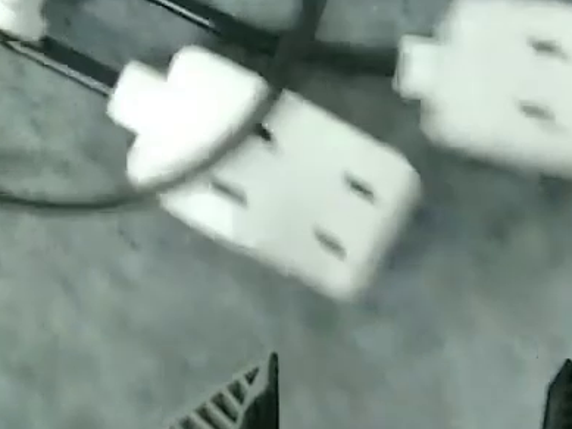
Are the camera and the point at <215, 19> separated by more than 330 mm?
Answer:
no
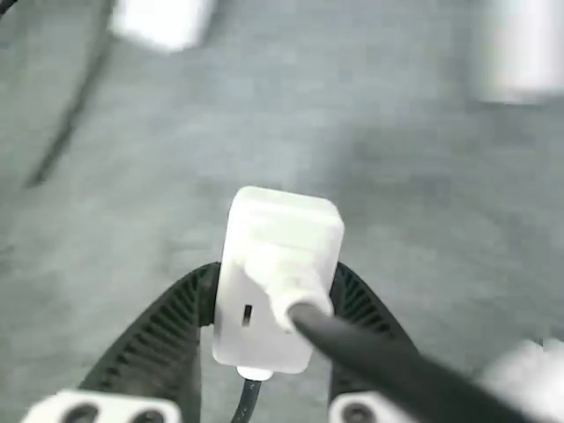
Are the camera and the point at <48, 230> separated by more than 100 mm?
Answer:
yes
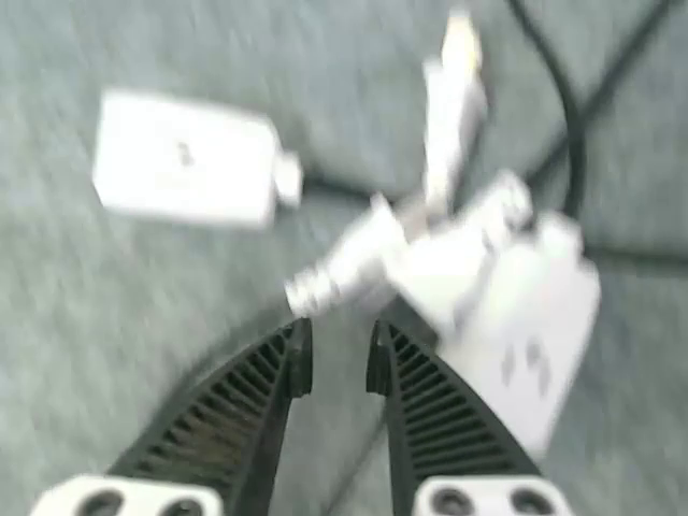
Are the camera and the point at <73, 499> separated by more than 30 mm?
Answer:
yes
